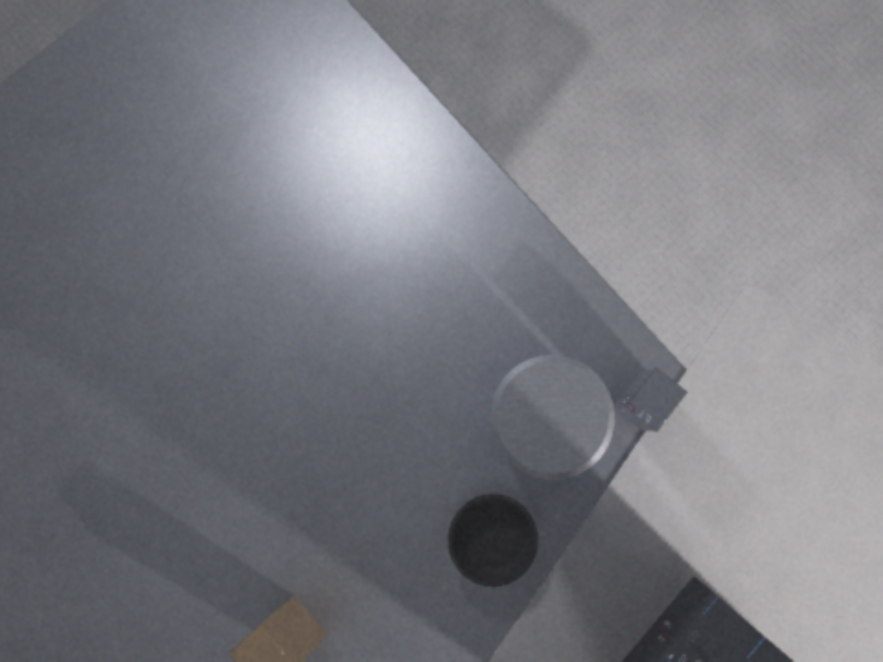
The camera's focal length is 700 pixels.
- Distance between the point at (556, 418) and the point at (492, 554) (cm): 15.1
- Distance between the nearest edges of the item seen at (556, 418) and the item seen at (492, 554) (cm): 2.5
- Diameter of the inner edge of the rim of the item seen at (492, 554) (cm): 5.8
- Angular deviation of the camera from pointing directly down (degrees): 9
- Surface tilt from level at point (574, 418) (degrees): 0
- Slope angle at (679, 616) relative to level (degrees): 90
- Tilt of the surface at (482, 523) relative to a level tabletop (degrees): 0
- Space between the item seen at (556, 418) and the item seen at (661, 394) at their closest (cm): 1.5
